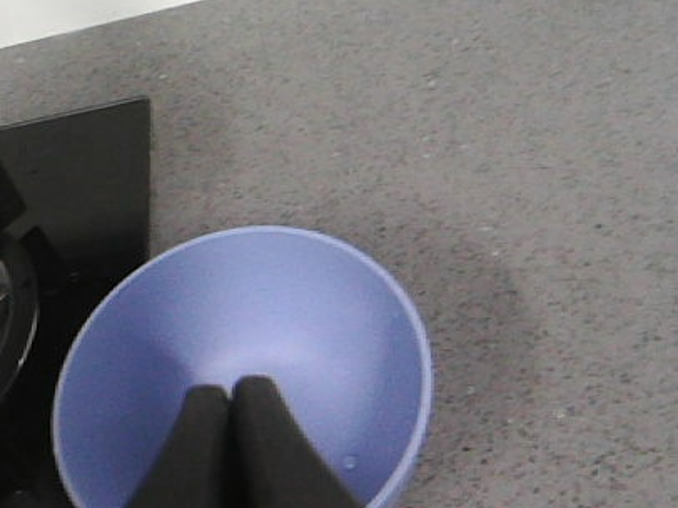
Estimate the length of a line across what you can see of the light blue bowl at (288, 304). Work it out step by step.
Real size: about 14.8 cm
Opposite edges: (59, 386), (430, 365)
Size in the image = sqrt((430 - 59)^2 + (386 - 365)^2) = 372 px
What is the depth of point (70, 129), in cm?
54.7
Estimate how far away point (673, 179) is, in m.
0.42
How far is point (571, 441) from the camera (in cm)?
34.7
